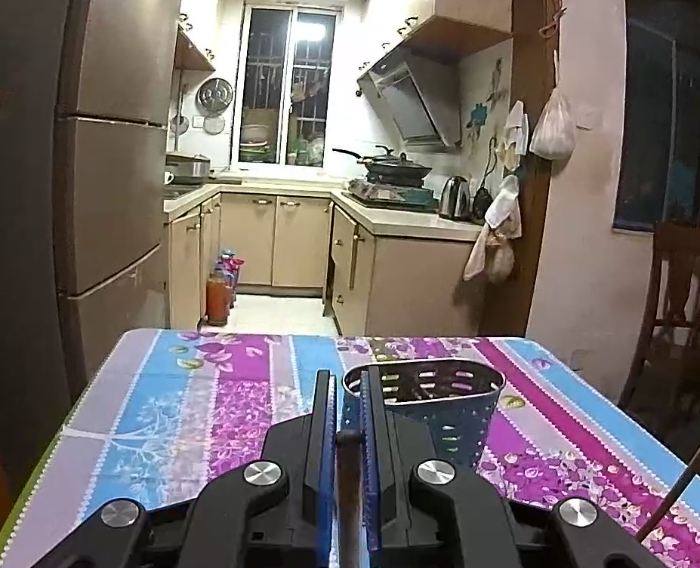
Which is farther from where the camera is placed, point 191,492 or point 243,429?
point 243,429

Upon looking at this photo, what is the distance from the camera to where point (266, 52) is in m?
3.401

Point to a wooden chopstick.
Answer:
[349, 561]

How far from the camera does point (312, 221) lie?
3.254 meters

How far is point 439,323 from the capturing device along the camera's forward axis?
6.554ft

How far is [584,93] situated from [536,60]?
0.225 metres

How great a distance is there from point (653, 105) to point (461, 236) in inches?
43.64

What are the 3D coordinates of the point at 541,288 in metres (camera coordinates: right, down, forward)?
(0.736, 0.023, 1.689)

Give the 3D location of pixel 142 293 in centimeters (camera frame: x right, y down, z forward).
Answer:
(-56.0, 3.1, 116.9)

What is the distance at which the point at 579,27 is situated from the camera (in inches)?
56.55

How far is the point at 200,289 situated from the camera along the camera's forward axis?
2.526 m

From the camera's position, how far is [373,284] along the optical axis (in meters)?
1.889

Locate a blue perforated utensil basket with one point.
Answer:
(427, 410)

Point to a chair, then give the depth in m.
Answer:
[672,312], 1.789 m

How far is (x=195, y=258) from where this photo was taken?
2297 mm

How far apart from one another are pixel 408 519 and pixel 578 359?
2.042 m

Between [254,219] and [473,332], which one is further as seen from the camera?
[254,219]

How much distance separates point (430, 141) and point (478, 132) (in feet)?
1.652

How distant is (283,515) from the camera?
7.5 cm

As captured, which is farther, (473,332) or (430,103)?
(430,103)

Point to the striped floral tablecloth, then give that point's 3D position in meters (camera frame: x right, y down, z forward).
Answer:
[196, 410], at (-0.195, 0.163, 0.556)
